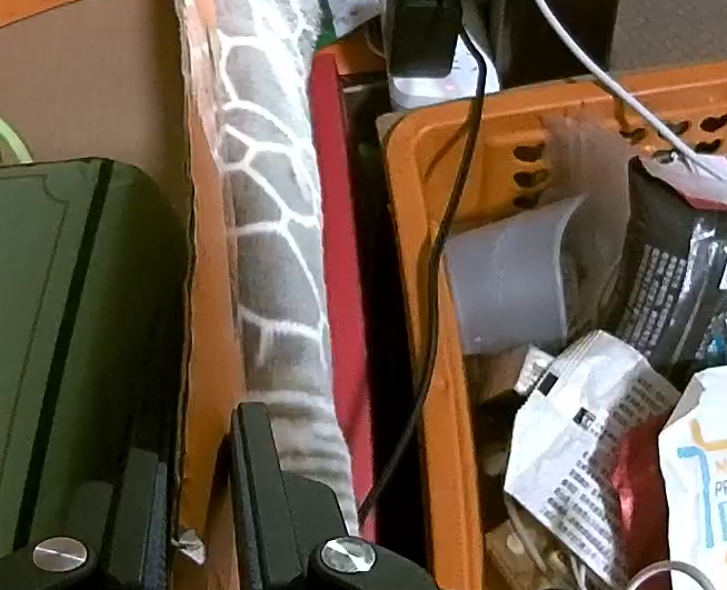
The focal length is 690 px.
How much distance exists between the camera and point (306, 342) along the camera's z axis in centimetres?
21.2

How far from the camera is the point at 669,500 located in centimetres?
21.6

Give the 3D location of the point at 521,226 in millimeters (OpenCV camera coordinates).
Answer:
(70, -29, 292)

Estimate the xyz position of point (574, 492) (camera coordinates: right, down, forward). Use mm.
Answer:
(83, 74, 246)

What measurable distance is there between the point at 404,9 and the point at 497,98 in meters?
0.120

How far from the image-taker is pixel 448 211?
27.9cm

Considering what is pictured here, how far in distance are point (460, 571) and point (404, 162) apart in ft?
0.562

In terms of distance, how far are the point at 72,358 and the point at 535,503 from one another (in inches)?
7.26

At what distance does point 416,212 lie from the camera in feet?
0.955

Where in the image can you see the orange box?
(186,199)

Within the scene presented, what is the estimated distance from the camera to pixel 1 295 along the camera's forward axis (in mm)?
130

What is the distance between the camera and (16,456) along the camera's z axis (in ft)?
0.384

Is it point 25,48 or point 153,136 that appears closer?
point 153,136

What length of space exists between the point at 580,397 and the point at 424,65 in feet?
0.827

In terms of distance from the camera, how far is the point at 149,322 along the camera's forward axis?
5.41 inches

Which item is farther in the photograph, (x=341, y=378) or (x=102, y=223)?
(x=341, y=378)

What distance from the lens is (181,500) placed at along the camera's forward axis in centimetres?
10.5

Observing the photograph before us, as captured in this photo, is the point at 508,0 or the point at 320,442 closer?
the point at 320,442
